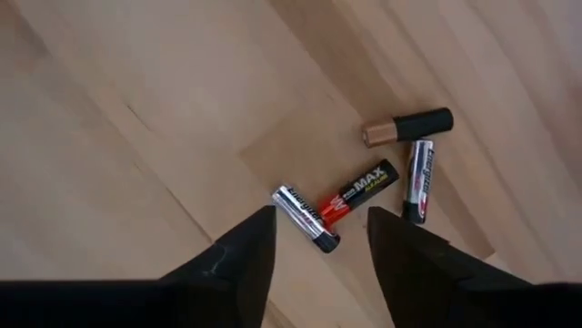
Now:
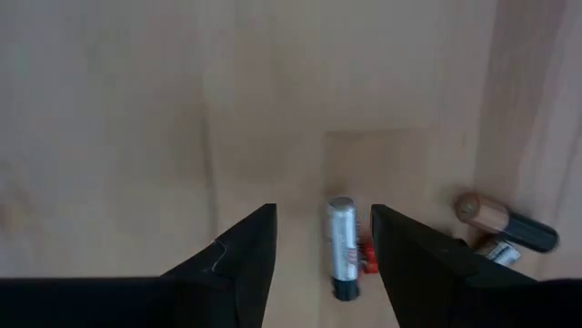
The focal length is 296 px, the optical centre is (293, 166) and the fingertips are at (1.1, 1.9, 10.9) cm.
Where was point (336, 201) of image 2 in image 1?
[276, 190]
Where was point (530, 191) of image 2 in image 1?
[410, 89]
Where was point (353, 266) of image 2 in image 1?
[314, 224]
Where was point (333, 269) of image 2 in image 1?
[308, 234]
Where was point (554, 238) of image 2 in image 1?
[448, 112]
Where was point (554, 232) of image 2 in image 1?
[444, 109]
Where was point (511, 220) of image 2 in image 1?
[399, 125]
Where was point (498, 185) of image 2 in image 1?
[381, 103]
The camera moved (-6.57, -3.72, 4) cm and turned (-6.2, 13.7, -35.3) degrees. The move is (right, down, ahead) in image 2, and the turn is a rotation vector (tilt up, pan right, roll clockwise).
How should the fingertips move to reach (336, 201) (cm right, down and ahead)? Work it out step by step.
Same point in image 1: (276, 190)
Lens distortion: small
Without the rotation = (276, 190) rotated by (6.2, -13.7, 35.3) degrees = (206, 123)
Parallax in x = 206 − 336 = -130 px
Pixels from centre = 206 − 293 = -87 px
Depth = (focal length × move right − pixels from centre × move ahead) / parallax = (296 × (-6.57) − (-87) × 4) / (-130) = (-1944.72 − (-348)) / (-130) = -1596.72 / (-130) = 12.3 cm
Right of the camera = (x − centre x) × depth / focal length = (336 − 293) × 12.3 / 296 = 1.8 cm
Down from the camera = (y − centre y) × depth / focal length = (201 − 166) × 12.3 / 296 = 1.5 cm
Offset = (right, down, depth) − fingertips = (1.8, 1.5, 12.3) − (1.1, 1.9, 10.9) = (0.7, -0.4, 1.4) cm
Between the fingers? maybe
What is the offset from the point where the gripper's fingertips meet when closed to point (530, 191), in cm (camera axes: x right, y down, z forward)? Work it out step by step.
Same point in image 1: (410, 89)
Lens distortion: small
Without the rotation = (410, 89) rotated by (6.2, -13.7, 35.3) degrees = (370, 121)
Parallax in x = 370 − 530 = -160 px
Pixels from centre = 370 − 293 = 77 px
Depth = (focal length × move right − pixels from centre × move ahead) / parallax = (296 × (-6.57) − 77 × 4) / (-160) = (-1944.72 − 308) / (-160) = -2252.72 / (-160) = 14.1 cm
Right of the camera = (x − centre x) × depth / focal length = (530 − 293) × 14.1 / 296 = 11.3 cm
Down from the camera = (y − centre y) × depth / focal length = (191 − 166) × 14.1 / 296 = 1.2 cm
Offset = (right, down, depth) − fingertips = (11.3, 1.2, 14.1) − (1.1, 1.9, 10.9) = (10.2, -0.7, 3.2) cm
Between the fingers? no
